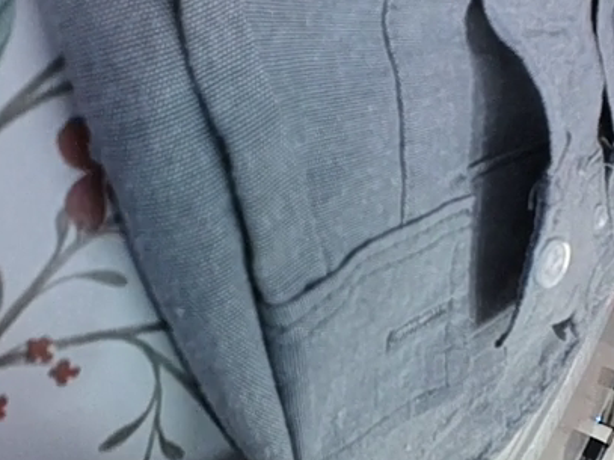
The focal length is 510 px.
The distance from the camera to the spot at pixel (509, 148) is 0.121 m.
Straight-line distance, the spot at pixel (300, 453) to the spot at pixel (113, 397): 0.039 m.
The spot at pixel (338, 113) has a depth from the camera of 0.080 m.
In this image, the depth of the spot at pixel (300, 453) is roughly 0.088 m.
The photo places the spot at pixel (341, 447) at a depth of 0.105 m.
